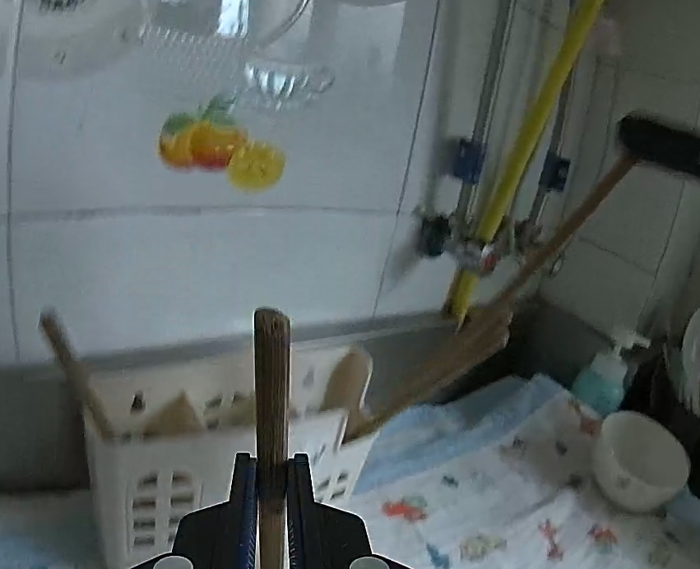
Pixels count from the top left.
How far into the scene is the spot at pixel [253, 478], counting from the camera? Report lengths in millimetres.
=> Roughly 107 millimetres.
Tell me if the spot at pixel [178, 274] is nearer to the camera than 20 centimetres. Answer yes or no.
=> No.
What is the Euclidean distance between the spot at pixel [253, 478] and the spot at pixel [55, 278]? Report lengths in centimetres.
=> Roughly 26.1 centimetres.
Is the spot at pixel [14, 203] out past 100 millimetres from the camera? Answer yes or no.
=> Yes.
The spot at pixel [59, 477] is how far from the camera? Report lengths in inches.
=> Roughly 12.6 inches.
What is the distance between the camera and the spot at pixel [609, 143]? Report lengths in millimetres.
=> Roughly 600 millimetres.
